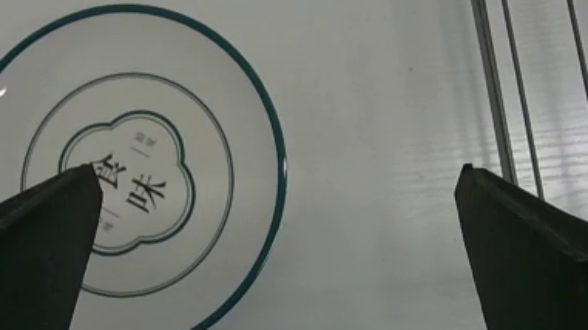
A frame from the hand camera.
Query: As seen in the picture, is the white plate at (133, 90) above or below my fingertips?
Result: Above
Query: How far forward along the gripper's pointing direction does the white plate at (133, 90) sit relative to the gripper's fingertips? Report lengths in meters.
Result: Approx. 0.14 m
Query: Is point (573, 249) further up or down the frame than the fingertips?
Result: Down
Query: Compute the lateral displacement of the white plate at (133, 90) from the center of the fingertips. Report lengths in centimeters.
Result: 8 cm to the left
